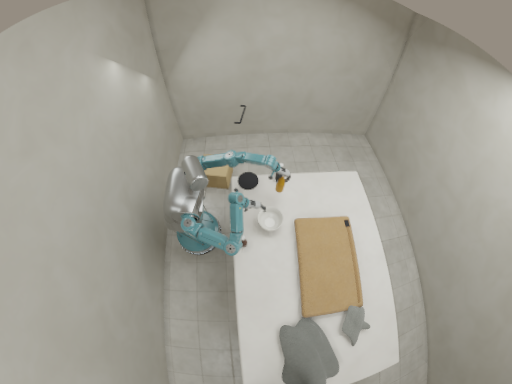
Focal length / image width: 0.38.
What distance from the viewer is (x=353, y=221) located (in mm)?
1433

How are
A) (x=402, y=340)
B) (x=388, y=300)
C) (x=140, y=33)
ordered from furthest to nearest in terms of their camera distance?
(x=402, y=340) > (x=140, y=33) > (x=388, y=300)

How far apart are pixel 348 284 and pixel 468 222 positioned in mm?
1549

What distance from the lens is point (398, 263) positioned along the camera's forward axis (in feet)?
6.189

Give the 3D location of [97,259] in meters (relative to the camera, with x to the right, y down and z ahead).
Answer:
(-0.992, 0.423, 0.881)

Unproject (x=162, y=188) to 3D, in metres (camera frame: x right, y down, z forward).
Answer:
(-1.080, -0.040, 2.071)

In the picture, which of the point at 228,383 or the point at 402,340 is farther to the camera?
the point at 402,340

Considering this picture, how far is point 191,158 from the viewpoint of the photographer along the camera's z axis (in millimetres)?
1092

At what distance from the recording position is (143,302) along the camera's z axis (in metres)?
1.307

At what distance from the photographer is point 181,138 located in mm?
2813

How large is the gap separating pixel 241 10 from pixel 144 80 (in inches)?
48.21

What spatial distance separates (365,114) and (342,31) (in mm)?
1477

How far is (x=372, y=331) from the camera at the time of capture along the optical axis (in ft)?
3.185

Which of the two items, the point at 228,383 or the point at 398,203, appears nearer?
the point at 228,383

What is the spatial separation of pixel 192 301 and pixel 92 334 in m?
1.175

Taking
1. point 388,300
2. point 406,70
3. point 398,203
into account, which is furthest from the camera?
point 398,203

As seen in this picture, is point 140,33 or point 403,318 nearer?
point 140,33

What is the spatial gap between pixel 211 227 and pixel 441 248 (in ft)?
8.677

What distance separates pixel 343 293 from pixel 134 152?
6.515 ft

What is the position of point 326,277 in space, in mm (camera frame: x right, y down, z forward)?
(474, 575, 1163)

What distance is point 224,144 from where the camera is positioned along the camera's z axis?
111.31 inches

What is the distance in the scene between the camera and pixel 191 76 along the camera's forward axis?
2.004 meters

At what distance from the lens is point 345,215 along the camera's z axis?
1461 millimetres
